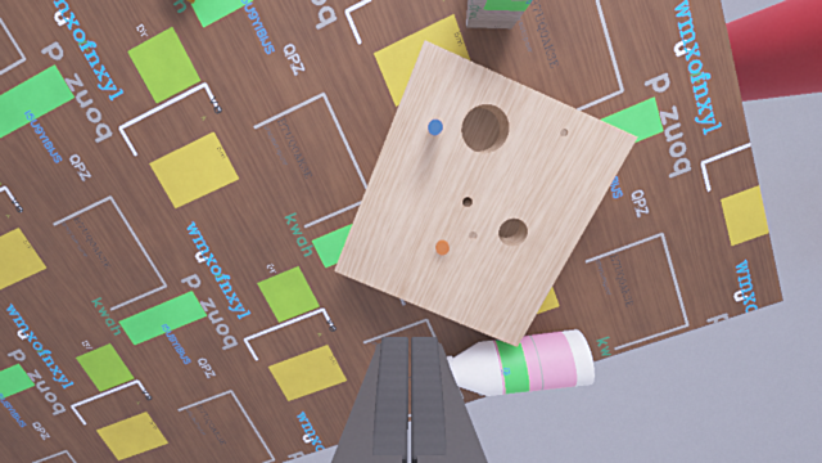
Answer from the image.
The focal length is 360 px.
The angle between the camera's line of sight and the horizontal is 75 deg.
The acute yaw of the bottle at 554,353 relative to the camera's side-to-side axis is 10 deg.
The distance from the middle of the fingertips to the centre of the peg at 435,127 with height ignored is 6.7 centimeters.
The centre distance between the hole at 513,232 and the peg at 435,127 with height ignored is 10.1 centimeters.
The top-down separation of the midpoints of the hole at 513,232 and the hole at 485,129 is 8.3 centimeters.
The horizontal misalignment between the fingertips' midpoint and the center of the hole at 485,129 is 8.1 centimeters.
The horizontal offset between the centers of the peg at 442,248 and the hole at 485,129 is 9.6 centimeters.
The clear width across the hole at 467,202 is 0.8 centimeters.
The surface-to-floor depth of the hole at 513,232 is 2.6 centimeters.
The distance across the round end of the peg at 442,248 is 1.1 centimeters.
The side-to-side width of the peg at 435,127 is 1.0 centimeters.
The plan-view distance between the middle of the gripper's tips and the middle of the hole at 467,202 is 3.7 centimeters.
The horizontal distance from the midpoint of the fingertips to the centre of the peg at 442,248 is 3.0 centimeters.
